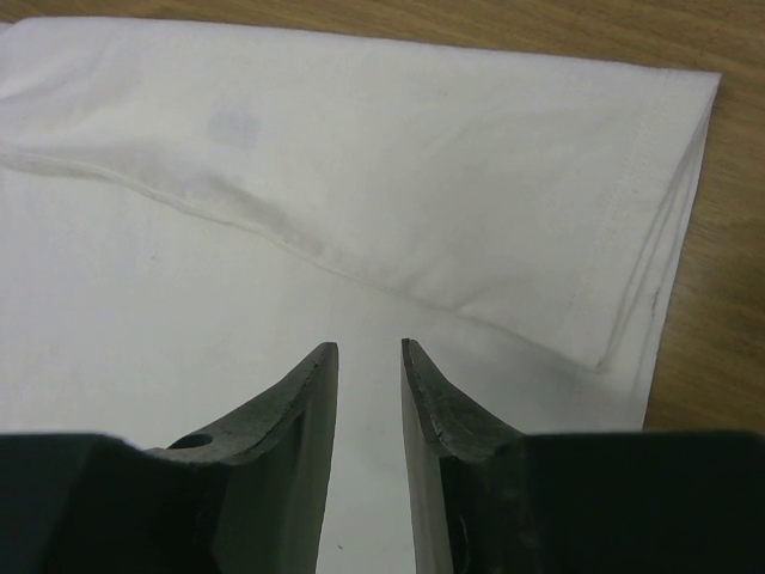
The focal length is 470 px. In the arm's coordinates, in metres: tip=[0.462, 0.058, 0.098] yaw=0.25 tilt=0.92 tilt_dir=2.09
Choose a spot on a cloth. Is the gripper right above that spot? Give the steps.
Cloth: at (479, 203)
Going straight down, the gripper lands at: (421, 333)
Error right in the image: about 0.027 m
Error up in the image: about 0.055 m
Image right, in the arm's axes = (cos(yaw), sin(yaw)) = (cos(0.25), sin(0.25)) = (0.969, 0.247)
Image up, in the arm's axes = (-sin(yaw), cos(yaw)) = (-0.247, 0.969)
Move = error right * image right + error up * image up = 0.027 * (0.969, 0.247) + 0.055 * (-0.247, 0.969) = (0.013, 0.060) m
Target = tip + move = (0.462, 0.058) + (0.013, 0.060) = (0.475, 0.118) m
Length of the move = sqrt(0.013^2 + 0.060^2) = 0.061 m
Lined up (within 0.02 m)? 0.061 >= 0.02, so no
